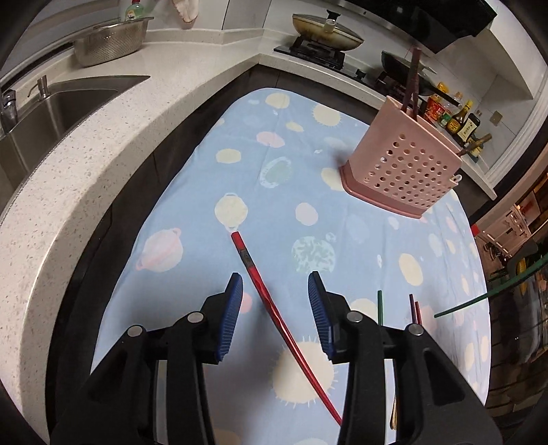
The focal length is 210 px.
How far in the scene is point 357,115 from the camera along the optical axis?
0.610 meters

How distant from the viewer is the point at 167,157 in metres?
0.280

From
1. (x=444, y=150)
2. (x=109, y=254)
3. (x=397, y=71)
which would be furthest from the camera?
(x=397, y=71)

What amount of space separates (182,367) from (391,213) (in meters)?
0.336

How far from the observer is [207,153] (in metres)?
0.254

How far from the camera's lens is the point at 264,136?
306 millimetres

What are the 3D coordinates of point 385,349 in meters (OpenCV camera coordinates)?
(0.040, 0.046, 0.058)

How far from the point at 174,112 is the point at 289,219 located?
202mm

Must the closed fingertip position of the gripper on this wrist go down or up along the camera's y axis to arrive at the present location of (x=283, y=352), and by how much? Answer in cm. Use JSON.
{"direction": "down", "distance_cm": 7.7}

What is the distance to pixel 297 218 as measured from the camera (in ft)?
0.776

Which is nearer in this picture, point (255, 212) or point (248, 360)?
point (248, 360)

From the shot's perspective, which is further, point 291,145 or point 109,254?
point 291,145

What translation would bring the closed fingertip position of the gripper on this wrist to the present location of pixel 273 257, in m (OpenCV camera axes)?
(0.000, 0.000, 0.070)

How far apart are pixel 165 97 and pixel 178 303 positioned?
253mm

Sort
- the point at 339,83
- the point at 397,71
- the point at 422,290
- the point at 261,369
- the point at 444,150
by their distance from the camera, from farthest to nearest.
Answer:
the point at 397,71 > the point at 339,83 > the point at 422,290 > the point at 444,150 > the point at 261,369

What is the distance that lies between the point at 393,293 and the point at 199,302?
21.8 cm

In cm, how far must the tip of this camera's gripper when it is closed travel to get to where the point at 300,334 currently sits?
7.9

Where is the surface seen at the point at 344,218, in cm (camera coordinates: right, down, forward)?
(9.0, -0.4, 26.0)

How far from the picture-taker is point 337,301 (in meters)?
0.086

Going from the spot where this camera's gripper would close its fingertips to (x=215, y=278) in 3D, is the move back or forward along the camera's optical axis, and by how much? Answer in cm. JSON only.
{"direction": "forward", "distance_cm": 4.3}

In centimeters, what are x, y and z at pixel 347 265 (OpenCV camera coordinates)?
(8.2, 4.8, 22.3)

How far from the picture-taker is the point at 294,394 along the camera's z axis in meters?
0.135

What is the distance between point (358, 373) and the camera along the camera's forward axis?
4.5 cm

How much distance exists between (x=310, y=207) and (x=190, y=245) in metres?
0.145

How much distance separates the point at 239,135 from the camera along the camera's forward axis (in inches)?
11.59

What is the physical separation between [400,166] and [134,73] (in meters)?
0.484

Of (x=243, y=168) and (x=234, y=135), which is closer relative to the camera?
(x=243, y=168)
